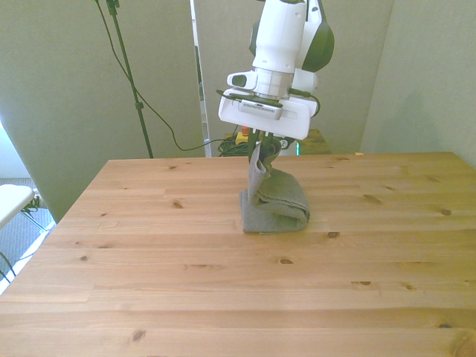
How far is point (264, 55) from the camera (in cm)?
55.3
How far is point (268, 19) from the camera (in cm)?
52.7
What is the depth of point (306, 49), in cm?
61.1
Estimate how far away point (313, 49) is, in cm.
60.9
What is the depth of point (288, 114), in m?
0.601
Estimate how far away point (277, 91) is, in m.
0.571
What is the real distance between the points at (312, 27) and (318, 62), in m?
0.071
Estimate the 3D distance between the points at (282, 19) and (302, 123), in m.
0.195
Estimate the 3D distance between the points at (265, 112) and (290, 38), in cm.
14.7
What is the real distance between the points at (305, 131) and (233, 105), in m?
0.162
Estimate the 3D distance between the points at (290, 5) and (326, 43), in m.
0.131
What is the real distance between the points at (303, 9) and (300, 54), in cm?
10.3
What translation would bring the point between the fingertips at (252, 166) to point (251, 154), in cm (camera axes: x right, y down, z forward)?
-0.3, -2.6, -2.2
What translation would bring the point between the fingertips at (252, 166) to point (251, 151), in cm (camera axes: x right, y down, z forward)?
-0.3, -3.3, -2.5
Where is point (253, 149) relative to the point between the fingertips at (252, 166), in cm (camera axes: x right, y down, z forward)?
0.0, -3.8, -2.8
